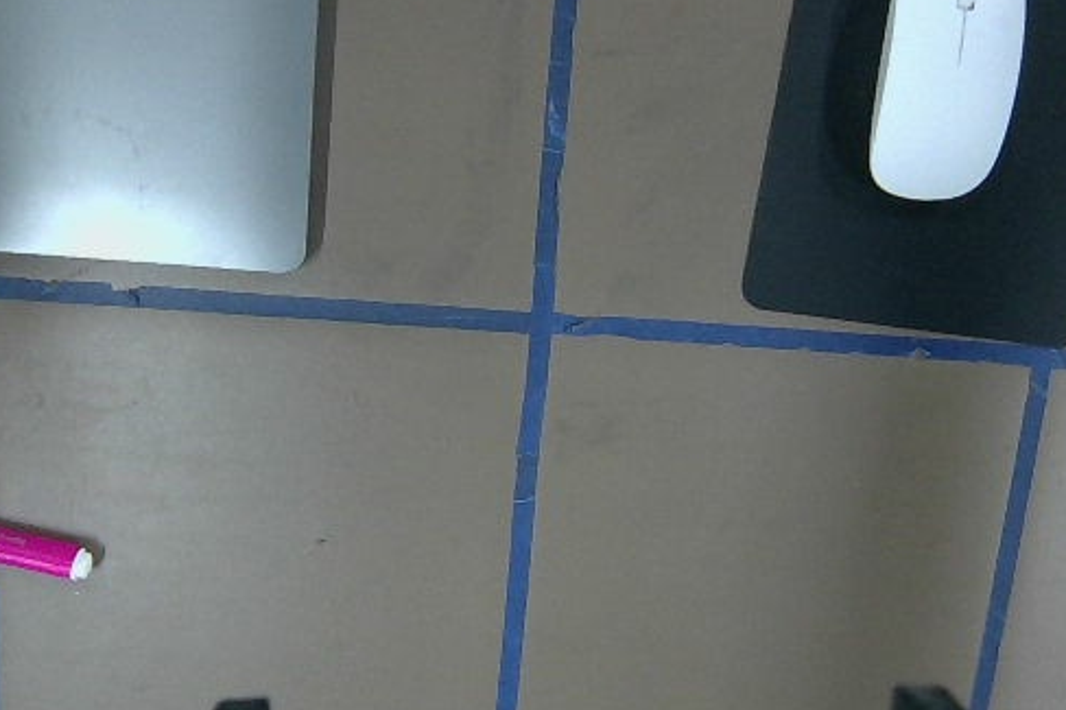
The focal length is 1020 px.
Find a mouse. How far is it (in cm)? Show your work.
Pixel: (949, 64)
Edges: (880, 56), (1018, 78)
Size in pixels = sqrt((1018 - 880)**2 + (78 - 56)**2) = 140 px
Real size ~ 6.1 cm
Depth = focal length * real size / size in pixels = 1020 * 6.1 / 140 = 44.4 cm
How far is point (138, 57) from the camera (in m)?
0.421
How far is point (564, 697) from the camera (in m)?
0.495
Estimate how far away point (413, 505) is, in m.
0.472
